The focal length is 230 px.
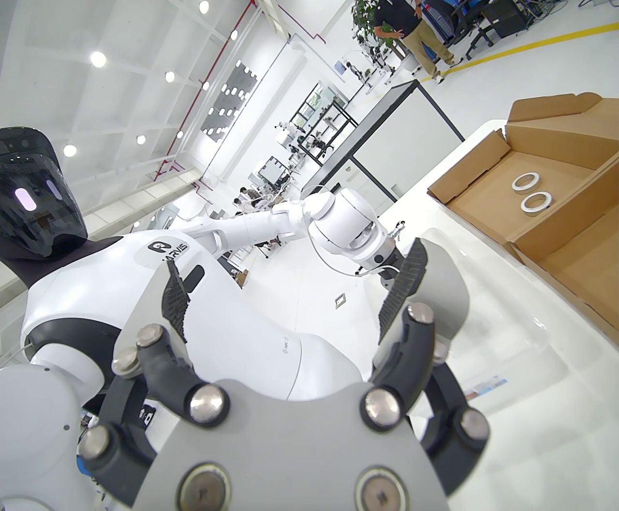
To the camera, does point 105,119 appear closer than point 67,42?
No

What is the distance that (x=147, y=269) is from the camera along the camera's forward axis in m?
0.353

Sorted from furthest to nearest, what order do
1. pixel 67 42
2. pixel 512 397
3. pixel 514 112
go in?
pixel 67 42
pixel 514 112
pixel 512 397

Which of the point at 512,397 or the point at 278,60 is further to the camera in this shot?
the point at 278,60

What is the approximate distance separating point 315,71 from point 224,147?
2767mm

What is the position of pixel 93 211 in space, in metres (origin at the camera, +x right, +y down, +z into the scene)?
(-4.057, -0.790, 4.623)

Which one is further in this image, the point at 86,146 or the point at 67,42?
the point at 86,146

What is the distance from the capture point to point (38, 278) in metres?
0.354

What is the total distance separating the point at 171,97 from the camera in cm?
461.5

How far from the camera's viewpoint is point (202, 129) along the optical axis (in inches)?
222.63

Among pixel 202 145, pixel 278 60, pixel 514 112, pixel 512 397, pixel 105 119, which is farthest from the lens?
pixel 202 145

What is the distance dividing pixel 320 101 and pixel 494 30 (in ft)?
11.090

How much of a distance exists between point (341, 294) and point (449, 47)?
4773 millimetres

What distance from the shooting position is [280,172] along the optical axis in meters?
5.467

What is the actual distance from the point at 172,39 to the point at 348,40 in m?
3.392

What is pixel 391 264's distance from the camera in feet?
1.268

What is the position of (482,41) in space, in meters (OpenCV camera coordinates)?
(2.647, -2.918, 2.858)

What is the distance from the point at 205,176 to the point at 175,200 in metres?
0.939

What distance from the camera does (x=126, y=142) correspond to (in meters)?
4.465

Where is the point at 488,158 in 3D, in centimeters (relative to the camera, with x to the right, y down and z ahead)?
(49.1, -23.1, 55.0)

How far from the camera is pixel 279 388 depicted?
16.51 inches

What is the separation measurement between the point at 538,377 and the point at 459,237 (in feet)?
1.050

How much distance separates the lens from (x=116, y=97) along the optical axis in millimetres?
3686
